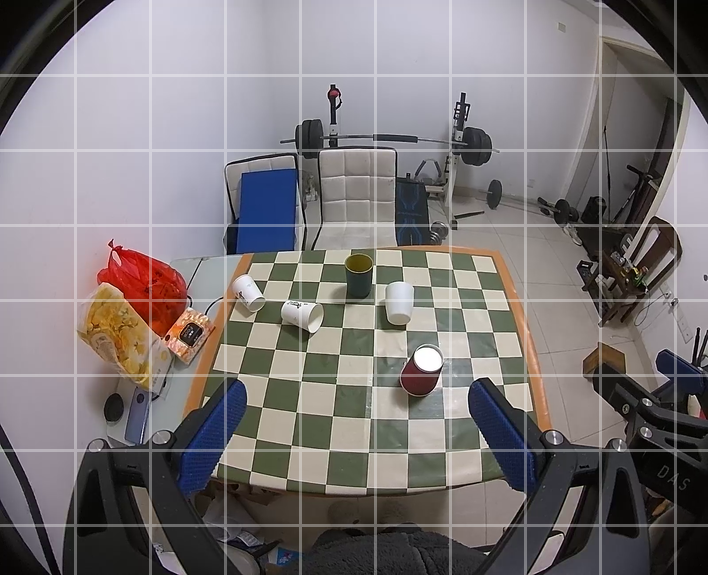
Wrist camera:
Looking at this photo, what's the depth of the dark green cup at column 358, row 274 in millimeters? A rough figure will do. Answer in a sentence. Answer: It's 654 millimetres away.
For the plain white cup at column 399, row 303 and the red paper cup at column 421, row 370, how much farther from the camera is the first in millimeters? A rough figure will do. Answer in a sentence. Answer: The plain white cup at column 399, row 303 sits 149 millimetres further back.
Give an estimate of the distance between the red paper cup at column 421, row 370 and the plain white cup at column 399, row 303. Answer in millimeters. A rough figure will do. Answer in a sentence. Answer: The distance is about 195 millimetres.
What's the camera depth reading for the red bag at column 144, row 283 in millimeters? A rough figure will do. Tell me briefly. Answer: Roughly 573 millimetres from the viewpoint.
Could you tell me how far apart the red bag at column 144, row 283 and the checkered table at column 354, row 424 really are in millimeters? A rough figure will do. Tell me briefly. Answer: 648 millimetres or so.
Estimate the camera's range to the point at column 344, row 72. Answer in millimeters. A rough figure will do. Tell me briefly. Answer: Close to 1581 millimetres.
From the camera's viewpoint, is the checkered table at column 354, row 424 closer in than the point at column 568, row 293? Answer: Yes.
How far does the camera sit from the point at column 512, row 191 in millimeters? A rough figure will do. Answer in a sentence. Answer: I'd say 2384 millimetres.
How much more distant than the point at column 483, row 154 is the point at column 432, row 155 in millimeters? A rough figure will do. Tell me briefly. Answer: by 473 millimetres
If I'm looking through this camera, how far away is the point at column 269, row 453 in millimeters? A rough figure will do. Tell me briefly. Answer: About 476 millimetres.
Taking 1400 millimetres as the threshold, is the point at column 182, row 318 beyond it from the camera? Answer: No.
